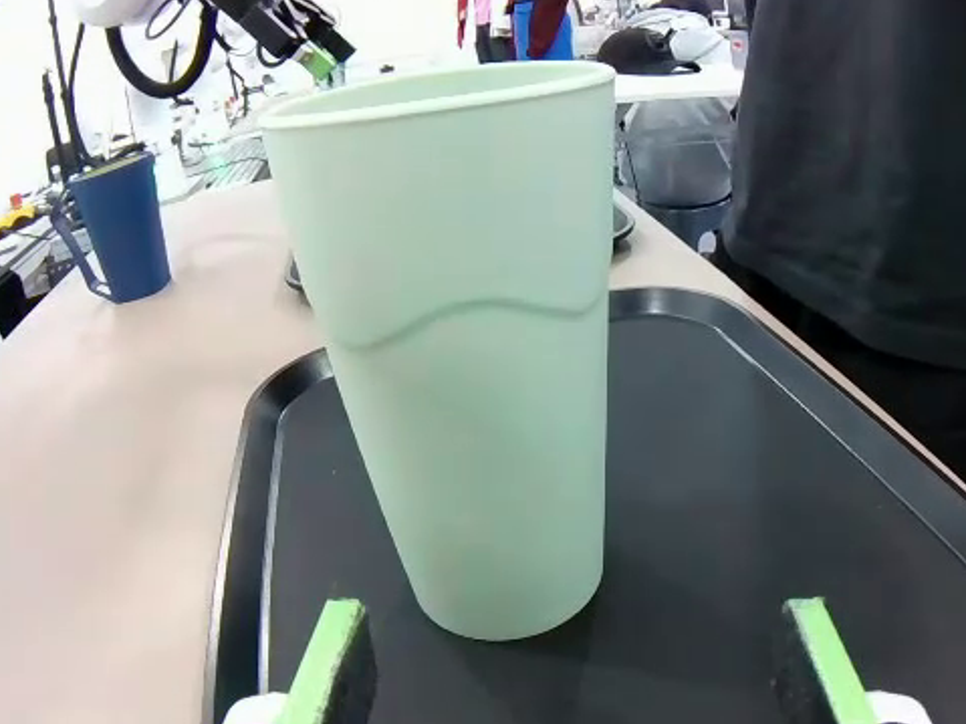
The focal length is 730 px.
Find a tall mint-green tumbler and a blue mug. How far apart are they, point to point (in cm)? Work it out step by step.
Tall mint-green tumbler: at (476, 327), depth ≈ 16.0 cm
Blue mug: at (124, 224), depth ≈ 50.3 cm
Offset in the image plane ≈ 38.5 cm
Depth offset = 50.3 − 16.0 = 34.3 cm
Total distance = √(offset in the image plane² + depth offset²) = √(38.5² + 34.3²) = 51.6 cm
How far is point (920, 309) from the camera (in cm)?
39.3
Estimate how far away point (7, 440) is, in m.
0.365
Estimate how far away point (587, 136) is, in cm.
15.2
